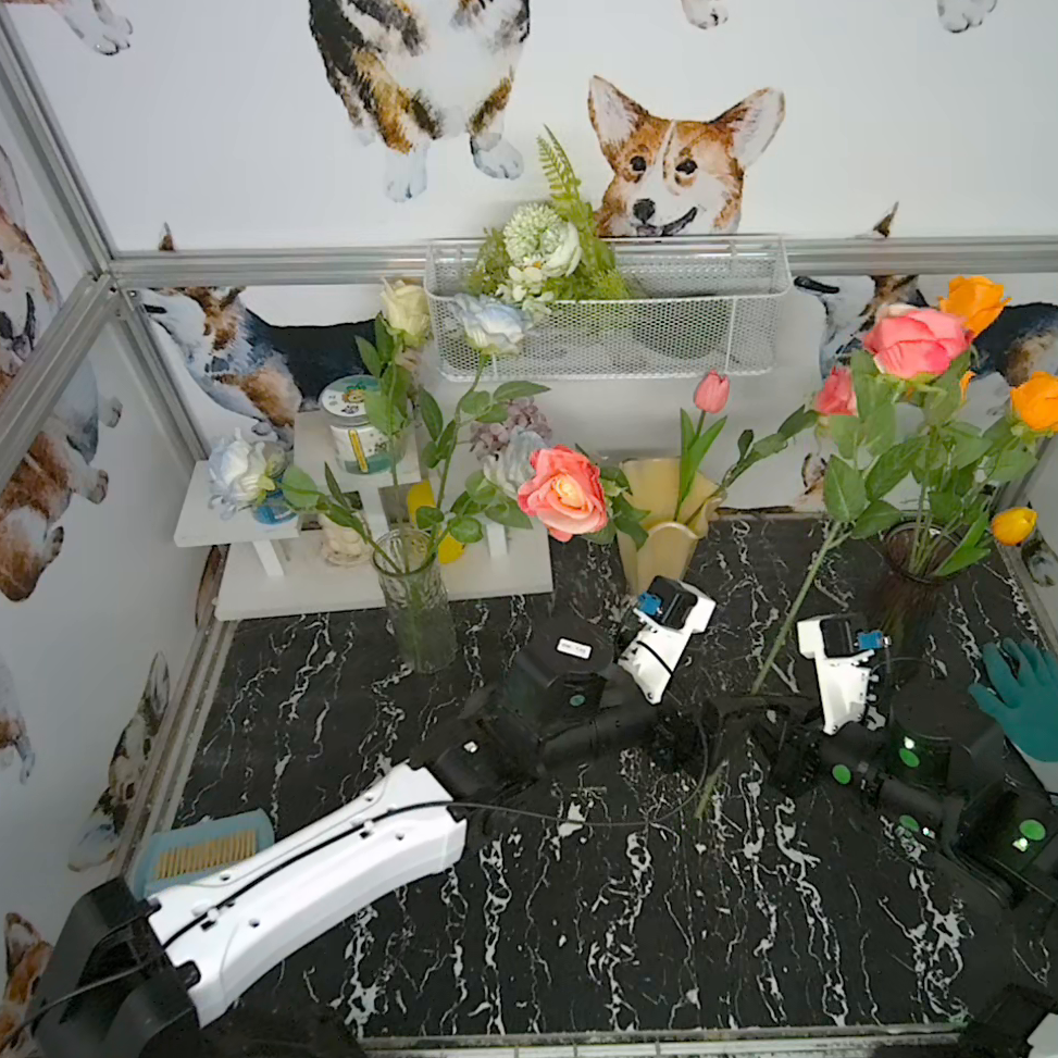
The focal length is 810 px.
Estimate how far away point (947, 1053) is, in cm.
77.1
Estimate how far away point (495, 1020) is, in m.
0.80
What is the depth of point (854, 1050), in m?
0.79
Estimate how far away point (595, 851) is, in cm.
91.0
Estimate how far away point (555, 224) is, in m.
0.81
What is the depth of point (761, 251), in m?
0.95
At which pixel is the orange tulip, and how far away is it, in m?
(1011, 527), 0.807 m
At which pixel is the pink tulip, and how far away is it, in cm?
(710, 393), 90.5 cm
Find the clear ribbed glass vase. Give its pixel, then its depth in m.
(425, 633), 1.011 m
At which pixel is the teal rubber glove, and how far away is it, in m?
(1029, 688), 1.031 m
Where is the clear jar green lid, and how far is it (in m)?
(356, 442), 0.934 m
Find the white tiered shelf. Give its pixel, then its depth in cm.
(357, 512), 109.7 cm
